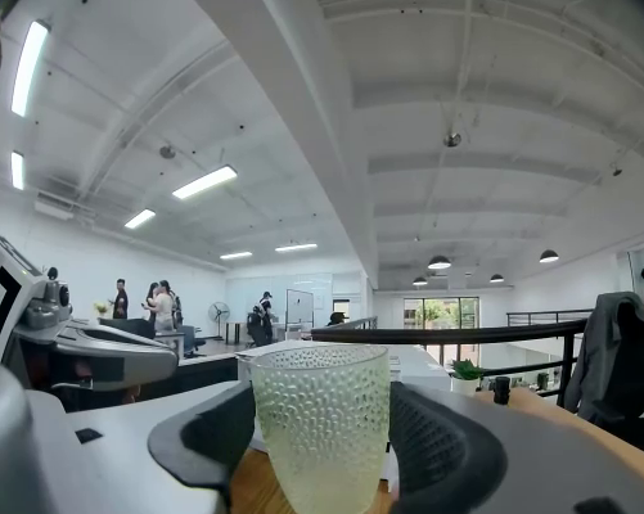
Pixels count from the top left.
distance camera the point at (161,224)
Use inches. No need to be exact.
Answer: ~208 inches
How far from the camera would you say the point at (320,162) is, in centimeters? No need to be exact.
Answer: ~148 centimeters
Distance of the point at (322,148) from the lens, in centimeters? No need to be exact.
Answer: ~135 centimeters
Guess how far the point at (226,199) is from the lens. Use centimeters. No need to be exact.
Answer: ~468 centimeters
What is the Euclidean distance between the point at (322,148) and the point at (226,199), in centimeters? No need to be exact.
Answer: ~417 centimeters
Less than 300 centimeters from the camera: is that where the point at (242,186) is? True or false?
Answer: false
